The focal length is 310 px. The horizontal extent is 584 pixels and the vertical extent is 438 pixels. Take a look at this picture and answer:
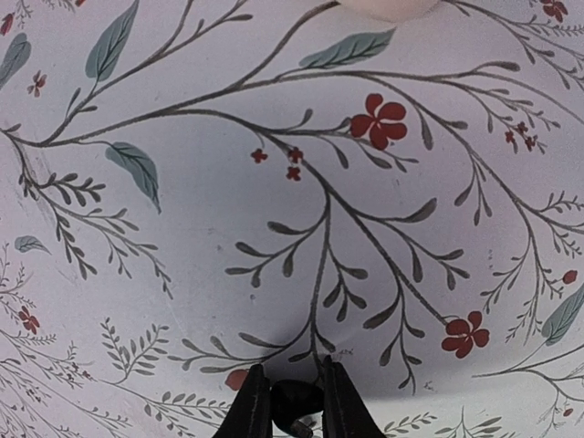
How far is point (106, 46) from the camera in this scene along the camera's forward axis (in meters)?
0.081

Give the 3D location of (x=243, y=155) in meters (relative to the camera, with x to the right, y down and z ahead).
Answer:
(-0.014, -0.017, 0.084)

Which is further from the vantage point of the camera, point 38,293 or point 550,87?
point 38,293

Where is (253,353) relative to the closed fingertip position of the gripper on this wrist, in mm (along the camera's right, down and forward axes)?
(-14, -8, 1)

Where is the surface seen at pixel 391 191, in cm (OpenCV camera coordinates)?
(2.7, -0.7, 8.4)

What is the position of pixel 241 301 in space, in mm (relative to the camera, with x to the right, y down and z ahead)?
(-16, 26, 91)

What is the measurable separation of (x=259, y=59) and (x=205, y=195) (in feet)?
0.137

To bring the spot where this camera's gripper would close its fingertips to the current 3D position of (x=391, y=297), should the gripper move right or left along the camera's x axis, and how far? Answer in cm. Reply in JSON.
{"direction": "right", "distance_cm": 2.8}

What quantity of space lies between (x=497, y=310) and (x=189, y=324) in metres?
0.104

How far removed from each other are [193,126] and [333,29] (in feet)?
0.160

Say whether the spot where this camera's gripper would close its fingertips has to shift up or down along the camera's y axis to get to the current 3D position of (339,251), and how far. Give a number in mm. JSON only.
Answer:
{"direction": "up", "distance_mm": 43}

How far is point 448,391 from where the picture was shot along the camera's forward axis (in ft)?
0.306

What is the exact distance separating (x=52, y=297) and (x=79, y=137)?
6.5 cm

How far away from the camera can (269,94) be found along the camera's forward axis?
0.267 ft

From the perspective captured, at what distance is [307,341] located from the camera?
92mm

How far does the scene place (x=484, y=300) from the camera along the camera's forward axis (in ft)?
0.286

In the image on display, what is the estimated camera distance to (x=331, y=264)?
88mm

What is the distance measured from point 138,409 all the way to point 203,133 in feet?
0.373

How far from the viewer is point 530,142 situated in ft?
0.256

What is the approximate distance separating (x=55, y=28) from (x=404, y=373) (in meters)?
0.181

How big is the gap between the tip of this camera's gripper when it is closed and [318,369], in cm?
0.8

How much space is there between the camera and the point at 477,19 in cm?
7.3

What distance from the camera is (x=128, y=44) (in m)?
0.081
